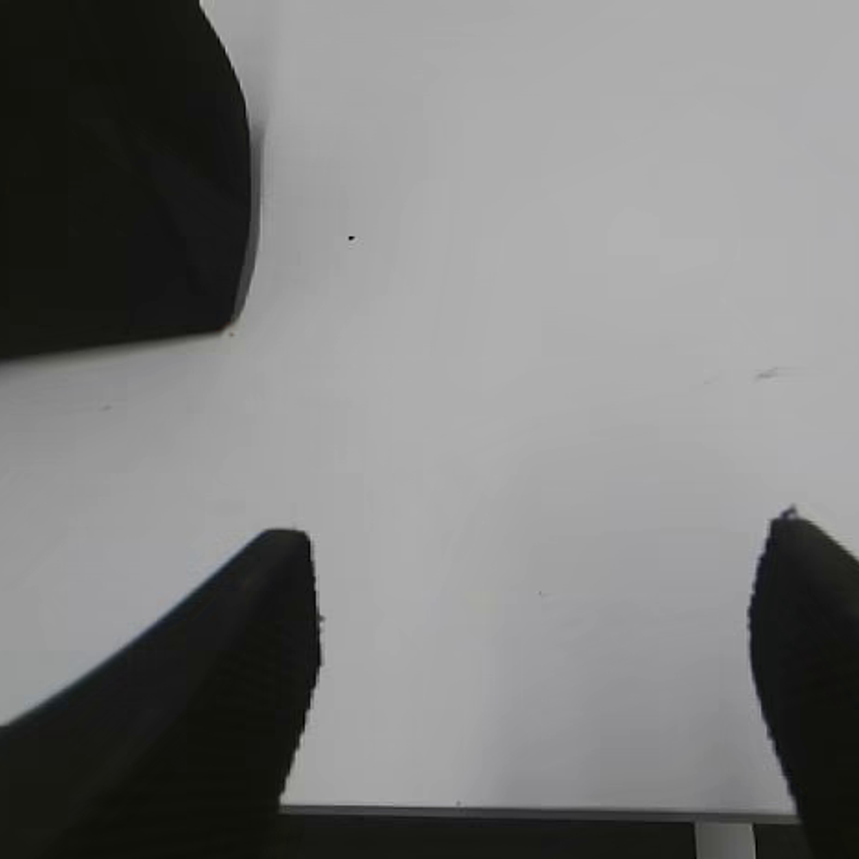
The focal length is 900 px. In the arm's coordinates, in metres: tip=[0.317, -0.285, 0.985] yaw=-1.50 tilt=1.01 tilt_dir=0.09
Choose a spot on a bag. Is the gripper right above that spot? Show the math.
Bag: at (100, 185)
Spot straight below the gripper: (553, 847)
Error right in the picture ≈ -0.172 m
Error up in the picture ≈ 0.232 m
Picture right, in the arm's axes = (cos(yaw), sin(yaw)) = (cos(-1.50), sin(-1.50)) = (0.071, -0.997)
Picture up, in the arm's axes = (-sin(yaw), cos(yaw)) = (0.997, 0.071)
Move = error right * picture right + error up * picture up = -0.172 * (0.071, -0.997) + 0.232 * (0.997, 0.071) = (0.219, 0.188) m
New position = tip + move = (0.317, -0.285) + (0.219, 0.188) = (0.536, -0.097) m
Length of the move = sqrt(0.219^2 + 0.188^2) = 0.289 m
Lined up (within 0.02 m)? 0.289 >= 0.02, so no
